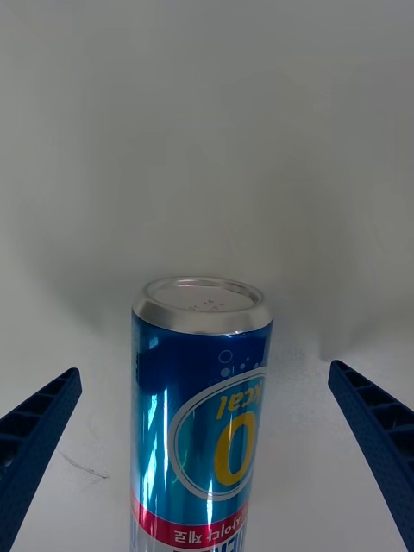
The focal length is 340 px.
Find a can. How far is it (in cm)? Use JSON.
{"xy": [203, 414], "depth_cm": 11.1}
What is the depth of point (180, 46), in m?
0.132
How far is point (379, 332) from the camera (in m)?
0.143
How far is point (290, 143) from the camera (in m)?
0.133
